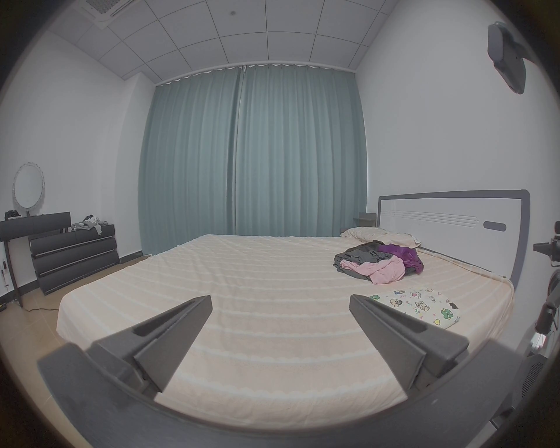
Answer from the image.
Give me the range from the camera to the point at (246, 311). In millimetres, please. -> 417 millimetres
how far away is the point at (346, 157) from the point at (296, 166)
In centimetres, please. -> 70.9 centimetres
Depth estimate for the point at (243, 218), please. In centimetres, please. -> 183.5 centimetres
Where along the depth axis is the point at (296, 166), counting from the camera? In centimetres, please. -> 177.8 centimetres
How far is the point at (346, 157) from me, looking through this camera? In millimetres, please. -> 1800 millimetres
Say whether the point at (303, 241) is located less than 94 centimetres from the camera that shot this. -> no
